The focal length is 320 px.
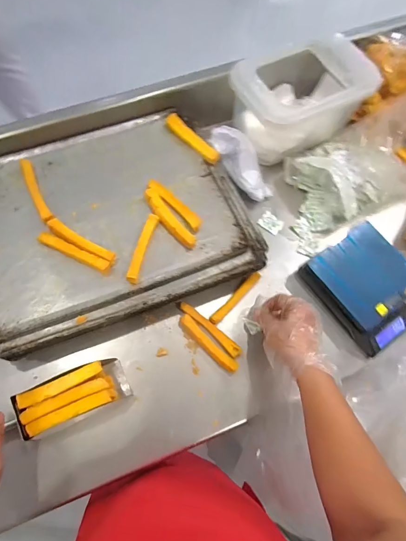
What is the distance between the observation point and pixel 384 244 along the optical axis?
0.628 metres

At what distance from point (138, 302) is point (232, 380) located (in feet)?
0.673

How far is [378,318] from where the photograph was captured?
56.7 centimetres

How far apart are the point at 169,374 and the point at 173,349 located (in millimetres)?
42

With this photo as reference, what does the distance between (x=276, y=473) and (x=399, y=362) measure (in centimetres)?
32.5

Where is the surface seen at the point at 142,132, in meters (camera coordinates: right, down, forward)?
(-0.119, -0.252, 0.641)

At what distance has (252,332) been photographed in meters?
0.569

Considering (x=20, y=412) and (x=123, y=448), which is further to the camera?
(x=123, y=448)

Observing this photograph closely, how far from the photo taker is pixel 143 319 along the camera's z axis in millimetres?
554

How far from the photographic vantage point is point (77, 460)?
45.8 centimetres

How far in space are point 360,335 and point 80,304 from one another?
467 mm

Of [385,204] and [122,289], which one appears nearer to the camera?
[122,289]

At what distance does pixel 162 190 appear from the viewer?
58.2 centimetres

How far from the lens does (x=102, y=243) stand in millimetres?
544

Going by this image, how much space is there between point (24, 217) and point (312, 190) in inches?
21.25

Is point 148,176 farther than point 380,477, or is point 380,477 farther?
point 148,176

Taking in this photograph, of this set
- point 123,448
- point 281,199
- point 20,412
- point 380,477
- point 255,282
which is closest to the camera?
point 380,477

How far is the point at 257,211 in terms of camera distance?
678 millimetres

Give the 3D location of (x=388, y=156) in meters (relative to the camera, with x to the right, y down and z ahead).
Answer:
(0.325, -0.195, 0.649)

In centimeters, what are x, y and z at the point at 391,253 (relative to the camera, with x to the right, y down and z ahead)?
(32.8, -2.4, 61.8)

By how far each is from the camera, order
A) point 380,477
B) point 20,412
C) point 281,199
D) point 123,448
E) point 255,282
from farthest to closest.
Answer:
point 281,199 > point 255,282 > point 123,448 > point 20,412 > point 380,477

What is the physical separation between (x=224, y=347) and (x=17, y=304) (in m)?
0.344

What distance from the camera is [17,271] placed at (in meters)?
0.510
